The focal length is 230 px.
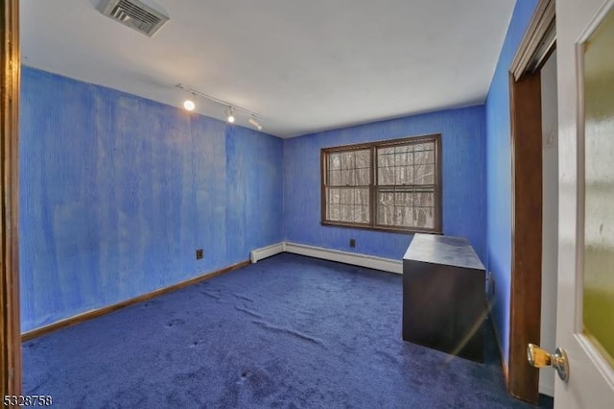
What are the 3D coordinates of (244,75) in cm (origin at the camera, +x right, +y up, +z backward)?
(-58, 120, -218)

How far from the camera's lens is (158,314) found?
2.41 meters

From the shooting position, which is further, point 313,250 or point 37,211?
point 313,250

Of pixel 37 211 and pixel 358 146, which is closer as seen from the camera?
pixel 37 211

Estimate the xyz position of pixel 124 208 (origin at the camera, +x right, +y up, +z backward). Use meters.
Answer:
(-2.02, -0.05, -2.58)

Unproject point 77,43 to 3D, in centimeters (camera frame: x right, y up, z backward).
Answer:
(-166, 116, -169)

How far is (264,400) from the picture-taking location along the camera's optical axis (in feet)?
4.66

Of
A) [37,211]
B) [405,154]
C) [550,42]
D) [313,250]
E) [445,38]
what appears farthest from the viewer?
[313,250]

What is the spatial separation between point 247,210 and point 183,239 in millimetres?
1136

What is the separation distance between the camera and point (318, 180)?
4.34m

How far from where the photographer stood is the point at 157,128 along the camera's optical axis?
2.85 m

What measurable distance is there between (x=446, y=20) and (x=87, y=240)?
11.6 ft

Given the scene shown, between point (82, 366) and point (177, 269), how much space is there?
1397 millimetres

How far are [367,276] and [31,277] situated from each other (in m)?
3.59

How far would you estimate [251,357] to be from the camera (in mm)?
1793

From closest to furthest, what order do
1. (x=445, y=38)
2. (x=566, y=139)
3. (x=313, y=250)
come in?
(x=566, y=139) → (x=445, y=38) → (x=313, y=250)

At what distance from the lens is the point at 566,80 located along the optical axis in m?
0.56

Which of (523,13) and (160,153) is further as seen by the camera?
(160,153)

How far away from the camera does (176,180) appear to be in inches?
119

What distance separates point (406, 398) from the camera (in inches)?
56.6

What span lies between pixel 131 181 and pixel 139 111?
813mm

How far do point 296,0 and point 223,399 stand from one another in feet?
7.87

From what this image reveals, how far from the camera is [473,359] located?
1756 mm
